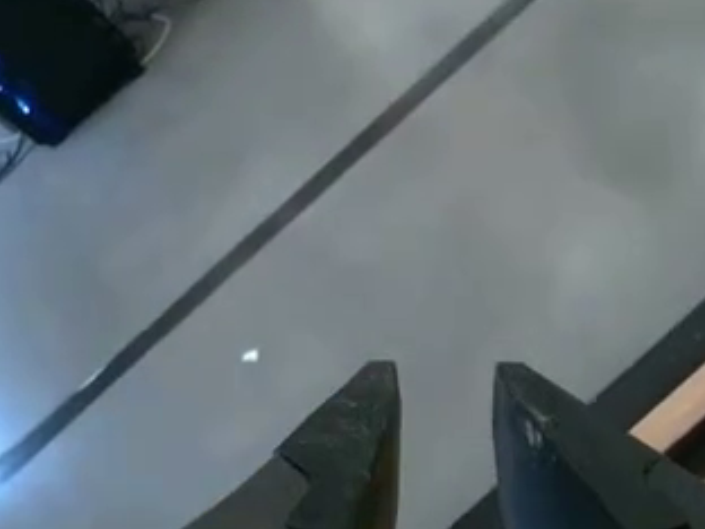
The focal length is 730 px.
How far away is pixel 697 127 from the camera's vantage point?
1478mm

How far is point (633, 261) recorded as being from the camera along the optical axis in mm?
1404

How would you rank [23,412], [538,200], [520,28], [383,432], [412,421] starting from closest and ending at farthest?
[383,432], [412,421], [538,200], [520,28], [23,412]

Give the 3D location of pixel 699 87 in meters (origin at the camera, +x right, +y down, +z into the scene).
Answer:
(0.739, -0.378, 1.524)

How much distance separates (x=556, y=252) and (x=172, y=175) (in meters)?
1.299

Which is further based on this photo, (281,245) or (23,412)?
(23,412)

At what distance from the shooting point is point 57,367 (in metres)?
2.113

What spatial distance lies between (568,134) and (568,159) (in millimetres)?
69

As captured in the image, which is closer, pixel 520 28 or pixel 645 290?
pixel 645 290

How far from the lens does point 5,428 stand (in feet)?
6.887

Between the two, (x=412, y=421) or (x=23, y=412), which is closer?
(x=412, y=421)

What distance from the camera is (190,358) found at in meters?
1.870

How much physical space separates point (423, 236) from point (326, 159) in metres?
0.441

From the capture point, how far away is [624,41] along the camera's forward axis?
1.683 m

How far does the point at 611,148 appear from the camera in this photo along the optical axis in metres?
1.555

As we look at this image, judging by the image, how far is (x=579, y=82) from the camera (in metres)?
1.687

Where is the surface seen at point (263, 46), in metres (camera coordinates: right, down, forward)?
(-0.289, -0.715, 2.423)

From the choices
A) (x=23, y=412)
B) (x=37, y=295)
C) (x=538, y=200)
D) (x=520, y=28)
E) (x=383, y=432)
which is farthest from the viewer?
(x=37, y=295)

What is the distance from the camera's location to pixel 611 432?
7.8 cm

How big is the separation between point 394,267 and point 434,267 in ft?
0.346

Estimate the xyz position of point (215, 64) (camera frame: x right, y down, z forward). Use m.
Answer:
(-0.460, -0.678, 2.511)

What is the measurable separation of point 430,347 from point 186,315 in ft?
2.419

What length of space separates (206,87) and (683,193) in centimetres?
160.7
